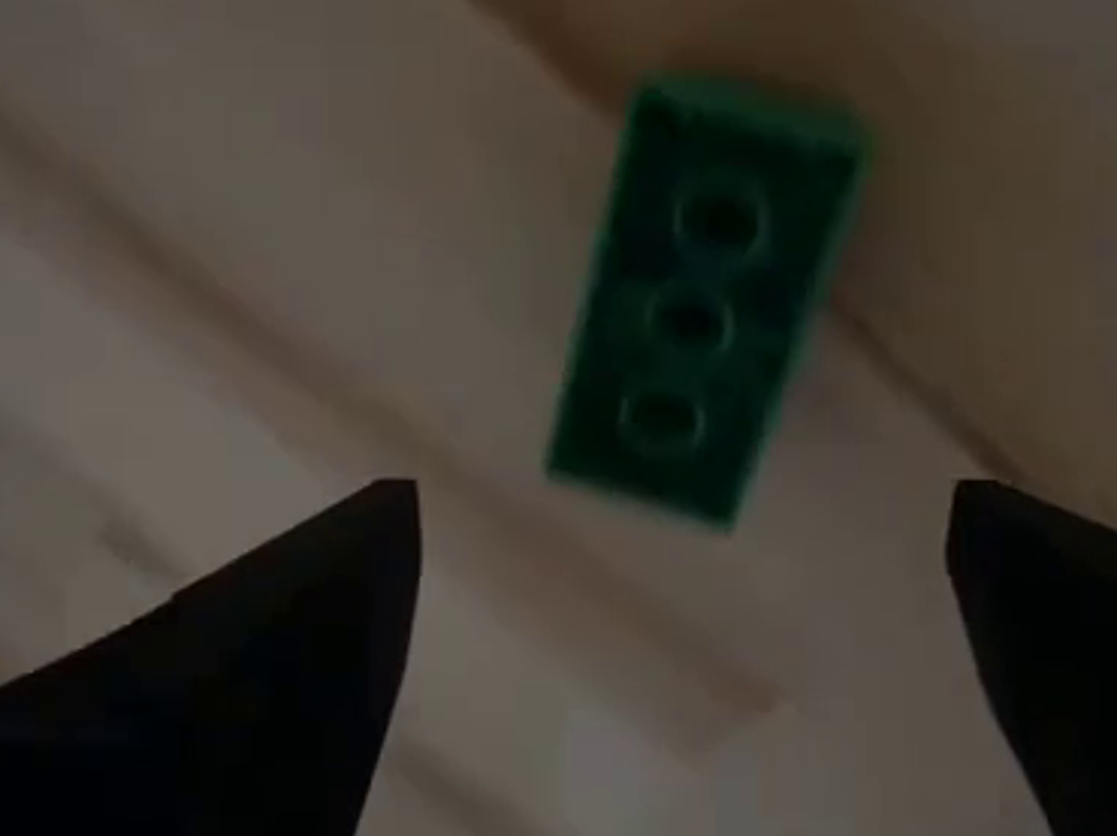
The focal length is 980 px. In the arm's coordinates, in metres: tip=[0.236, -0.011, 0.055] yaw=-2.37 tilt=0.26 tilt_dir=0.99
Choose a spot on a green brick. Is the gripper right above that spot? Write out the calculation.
Green brick: at (704, 330)
Where the gripper would land: (754, 392)
Gap right in the image ≈ -0.008 m
Gap up in the image ≈ 0.009 m
Image right, in the arm's axes = (cos(yaw), sin(yaw)) = (cos(-2.37), sin(-2.37)) = (-0.717, -0.697)
Image up, in the arm's axes = (-sin(yaw), cos(yaw)) = (0.697, -0.717)
Move = gap right × image right + gap up × image up = -0.008 × (-0.717, -0.697) + 0.009 × (0.697, -0.717) = (0.012, -0.001) m
Target = tip + move = (0.236, -0.011) + (0.012, -0.001) = (0.248, -0.012) m
Distance to move = √(0.012² + (-0.001)²) = 0.012 m
Lined up (within 0.02 m)? 0.012 < 0.02, so yes
